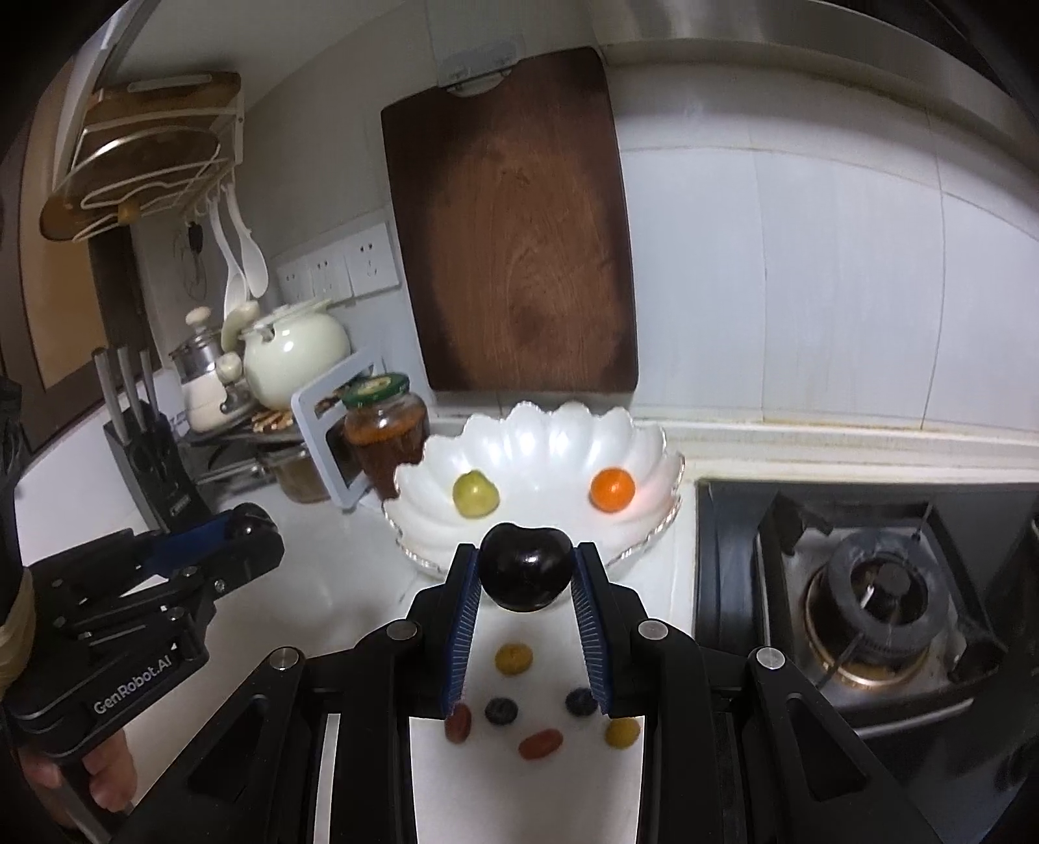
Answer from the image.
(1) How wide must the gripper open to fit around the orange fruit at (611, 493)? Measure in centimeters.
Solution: approximately 4.4 cm
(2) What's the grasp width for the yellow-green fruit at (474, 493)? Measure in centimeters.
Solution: approximately 4.6 cm
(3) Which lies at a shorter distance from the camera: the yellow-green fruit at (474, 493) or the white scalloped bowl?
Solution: the yellow-green fruit
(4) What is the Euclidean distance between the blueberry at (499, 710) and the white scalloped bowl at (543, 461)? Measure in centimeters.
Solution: approximately 30.4 cm
